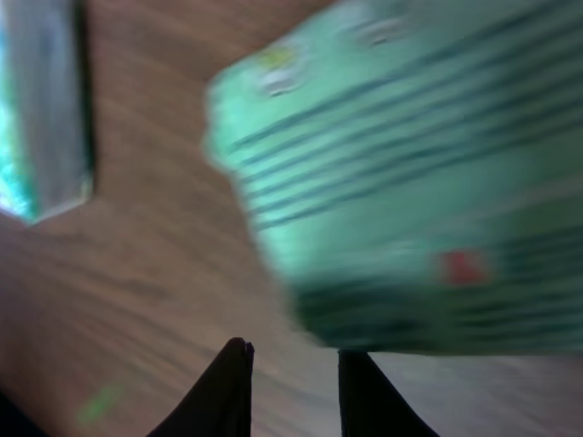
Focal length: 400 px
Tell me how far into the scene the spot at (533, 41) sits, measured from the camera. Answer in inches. 2.7 inches, roughly.
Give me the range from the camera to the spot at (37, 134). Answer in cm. Roughly 12.3 centimetres from the viewpoint.
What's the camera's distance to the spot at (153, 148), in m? Depth: 0.129 metres.
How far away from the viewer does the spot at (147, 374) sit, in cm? It's 18.3 centimetres away.
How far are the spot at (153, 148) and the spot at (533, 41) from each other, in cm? Just about 10.7 centimetres.
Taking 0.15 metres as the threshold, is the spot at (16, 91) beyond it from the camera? No
